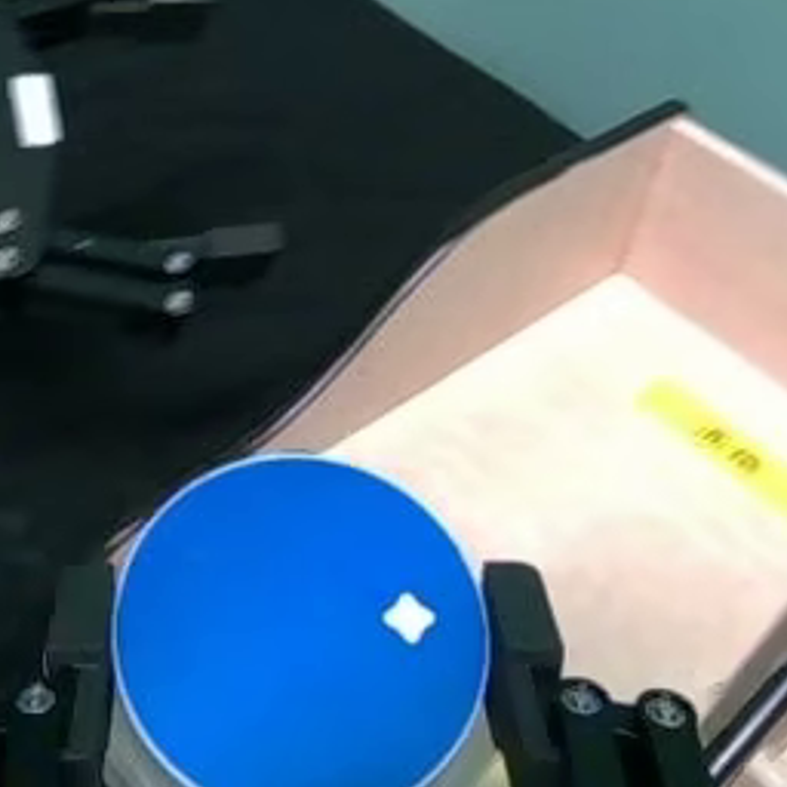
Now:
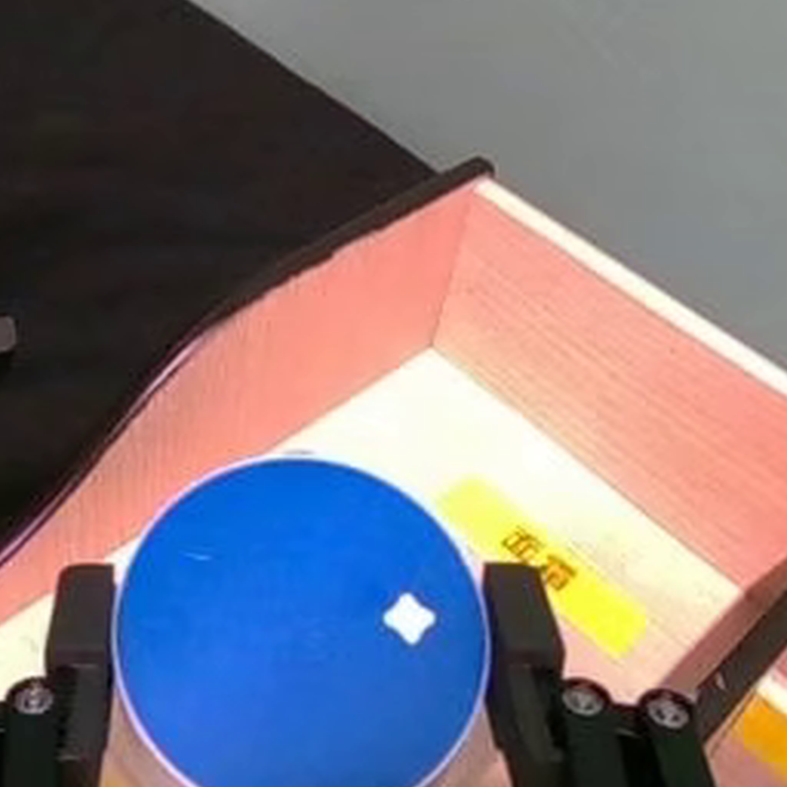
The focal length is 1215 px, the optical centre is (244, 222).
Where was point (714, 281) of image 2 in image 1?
out of view
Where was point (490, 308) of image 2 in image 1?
[680, 234]
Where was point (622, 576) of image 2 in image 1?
out of view
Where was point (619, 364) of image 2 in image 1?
out of view
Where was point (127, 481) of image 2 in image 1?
[384, 362]
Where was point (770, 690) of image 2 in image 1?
out of view
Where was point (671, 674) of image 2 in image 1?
out of view
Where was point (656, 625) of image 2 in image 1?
out of view
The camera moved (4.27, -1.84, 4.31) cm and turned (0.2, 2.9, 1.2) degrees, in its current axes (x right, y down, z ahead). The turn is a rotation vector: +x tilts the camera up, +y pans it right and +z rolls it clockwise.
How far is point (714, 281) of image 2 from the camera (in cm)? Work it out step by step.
Match in image 1: out of view, so can't triangulate
Depth ≈ 43.9 cm
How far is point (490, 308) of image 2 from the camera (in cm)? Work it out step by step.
Match in image 1: (680, 234)
Lens distortion: small
Corrected for the turn = (680, 234) rotated by (-0.2, -2.9, -1.2) degrees = (612, 230)
Disparity in x = 612 - 490 = 122 px
Pixels from centre = 612 - 244 = 368 px
Depth = (focal length · move right - pixels from centre · move ahead) / disparity = (1215 · 4.27 - 368 · 4.31) / 122 = (5188.05 - 1586.08) / 122 = 3601.97 / 122 = 29.5 cm
